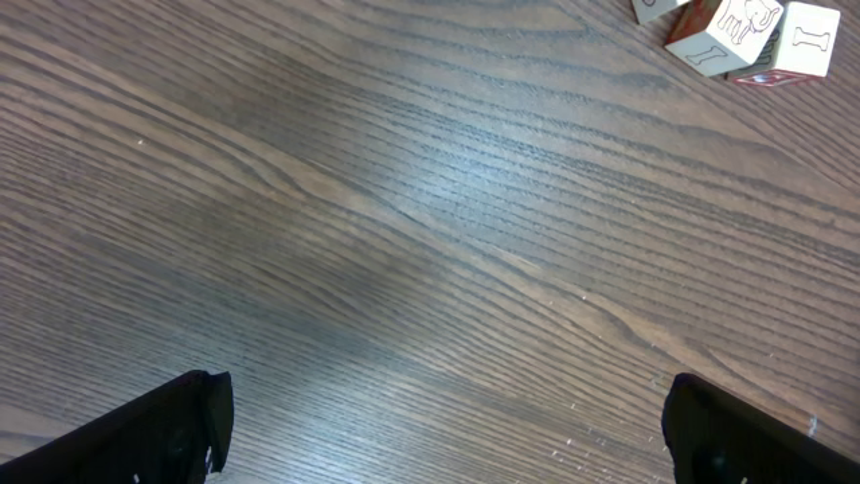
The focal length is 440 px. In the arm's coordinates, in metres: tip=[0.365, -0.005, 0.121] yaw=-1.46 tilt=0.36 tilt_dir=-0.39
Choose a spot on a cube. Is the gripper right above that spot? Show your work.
Cube: at (718, 39)
Going straight down, the gripper lands at: (384, 273)
Error right in the image ≈ 0.152 m
Error up in the image ≈ 0.113 m
Image right, in the arm's axes = (cos(yaw), sin(yaw)) = (cos(-1.46), sin(-1.46)) = (0.111, -0.994)
Image up, in the arm's axes = (-sin(yaw), cos(yaw)) = (0.994, 0.111)
Move = error right · image right + error up · image up = 0.152 · (0.111, -0.994) + 0.113 · (0.994, 0.111) = (0.129, -0.139) m
Target = tip + move = (0.365, -0.005) + (0.129, -0.139) = (0.494, -0.144) m
Length of the move = √(0.129² + (-0.139)²) = 0.190 m
Lined up (within 0.02 m)? 0.190 ≥ 0.02, so no
